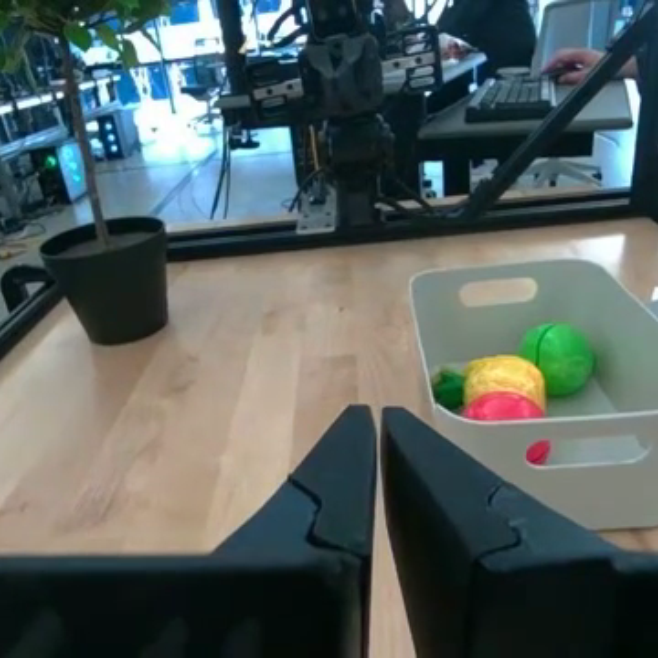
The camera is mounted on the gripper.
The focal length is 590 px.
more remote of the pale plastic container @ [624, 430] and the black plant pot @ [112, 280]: the black plant pot
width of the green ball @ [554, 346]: 3.7 cm
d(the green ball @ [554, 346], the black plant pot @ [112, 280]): 37.7 cm
